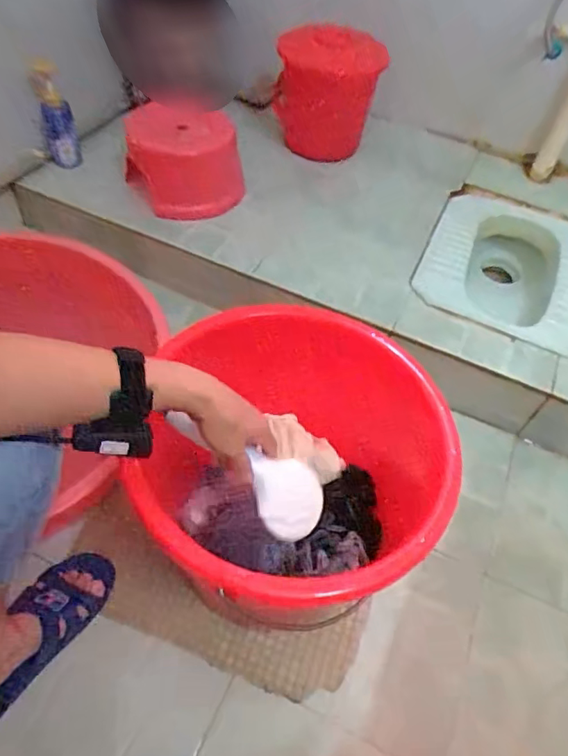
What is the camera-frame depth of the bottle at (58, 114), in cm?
108.3
